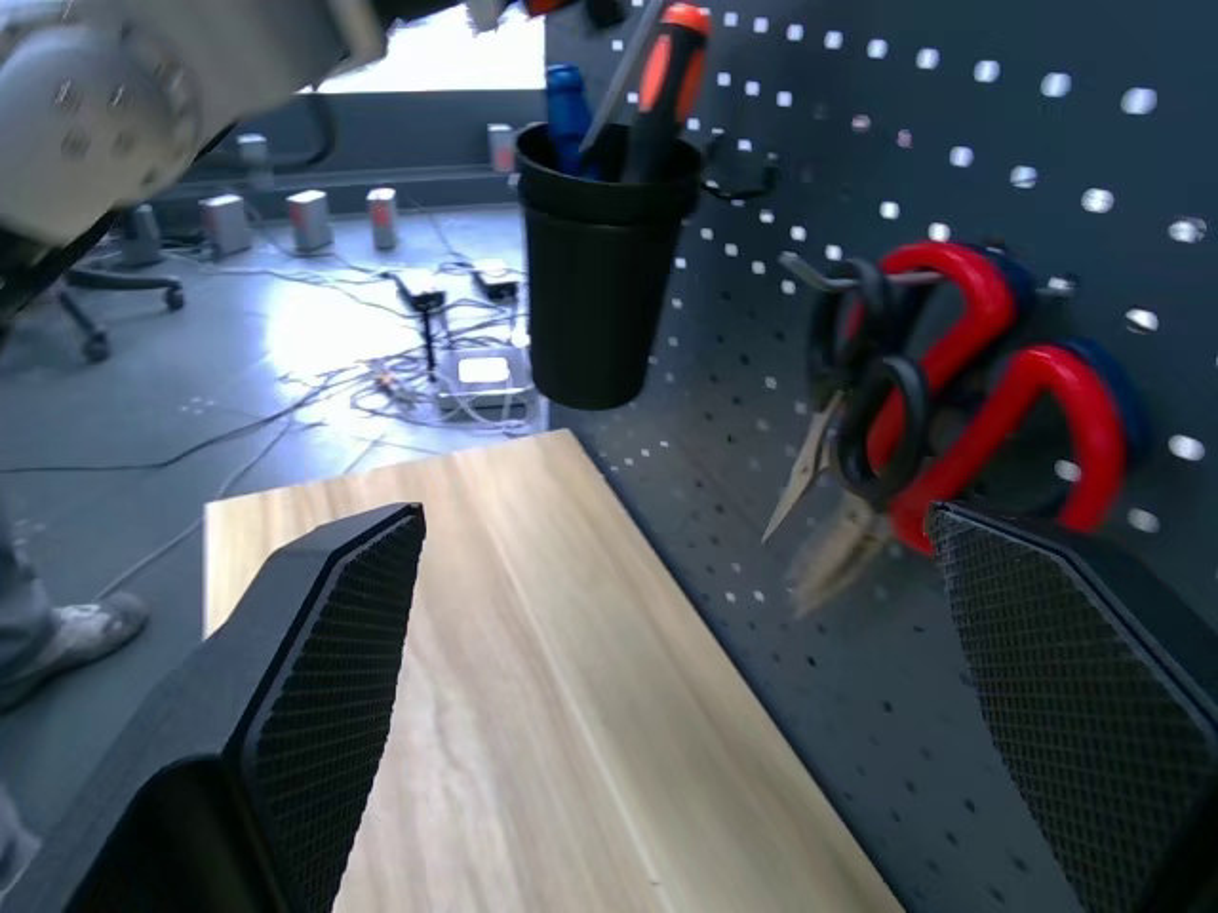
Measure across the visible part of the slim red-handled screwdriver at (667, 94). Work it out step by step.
Real span ~ 2.4 cm
Endpoints: (639, 89), (695, 100)
Span in pixels = sqrt((695 - 639)**2 + (100 - 89)**2) = 57 px
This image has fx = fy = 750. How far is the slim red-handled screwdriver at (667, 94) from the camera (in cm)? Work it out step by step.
Distance from the camera = focal length * real span / span in pixels = 750 * 2.4 / 57 = 31.6 cm
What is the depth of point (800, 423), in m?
0.33
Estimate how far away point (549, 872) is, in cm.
34.1
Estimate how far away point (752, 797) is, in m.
0.37
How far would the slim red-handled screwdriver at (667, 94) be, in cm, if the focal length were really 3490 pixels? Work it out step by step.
Distance from the camera = focal length * real span / span in pixels = 3490 * 2.4 / 57 = 146.9 cm
